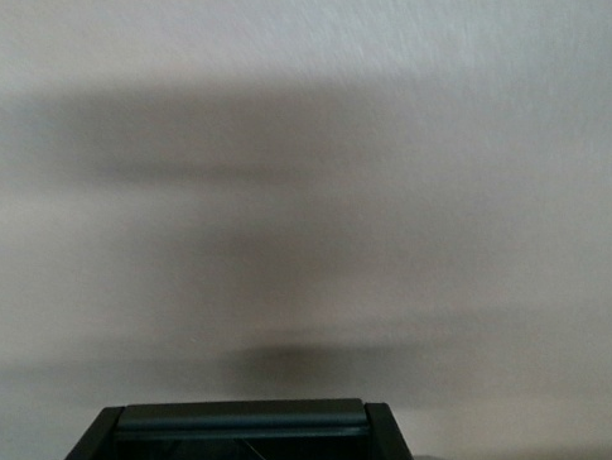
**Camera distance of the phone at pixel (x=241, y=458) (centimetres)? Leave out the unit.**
13.7

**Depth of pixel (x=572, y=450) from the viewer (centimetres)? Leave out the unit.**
18.8

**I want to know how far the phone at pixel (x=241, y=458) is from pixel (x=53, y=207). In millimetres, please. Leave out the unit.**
101

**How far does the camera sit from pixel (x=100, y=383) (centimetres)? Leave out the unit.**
17.8

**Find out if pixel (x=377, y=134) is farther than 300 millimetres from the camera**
No.

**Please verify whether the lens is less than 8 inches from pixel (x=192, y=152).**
Yes.

